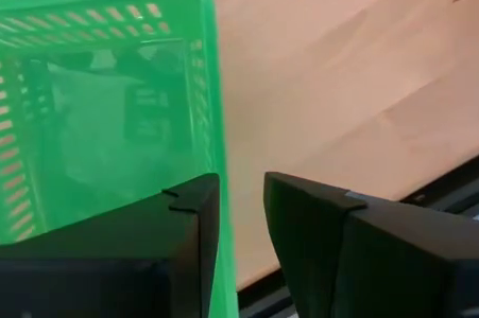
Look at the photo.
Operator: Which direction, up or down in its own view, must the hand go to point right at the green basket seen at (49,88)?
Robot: In the picture, up.
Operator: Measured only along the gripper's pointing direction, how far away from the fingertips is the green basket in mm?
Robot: Still 79 mm.
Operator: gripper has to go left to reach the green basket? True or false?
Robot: true
